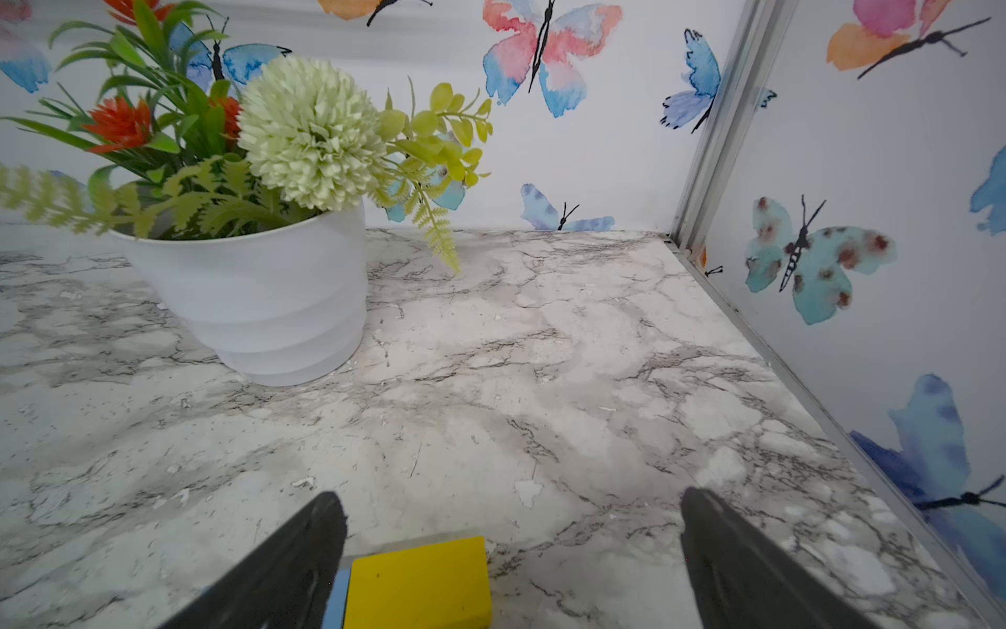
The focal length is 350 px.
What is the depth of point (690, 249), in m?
0.513
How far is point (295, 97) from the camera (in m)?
0.153
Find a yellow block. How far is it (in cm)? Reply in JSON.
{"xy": [417, 588], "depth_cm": 15.1}
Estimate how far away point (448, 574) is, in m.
0.155
